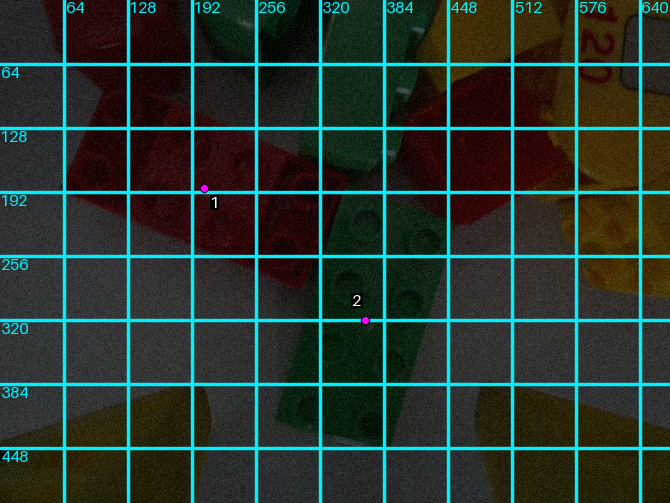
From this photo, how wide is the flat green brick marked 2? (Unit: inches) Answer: 1.2
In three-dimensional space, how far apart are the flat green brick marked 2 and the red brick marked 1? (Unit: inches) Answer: 2.0
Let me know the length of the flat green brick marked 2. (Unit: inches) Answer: 2.4
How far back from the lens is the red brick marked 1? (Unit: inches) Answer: 4.0
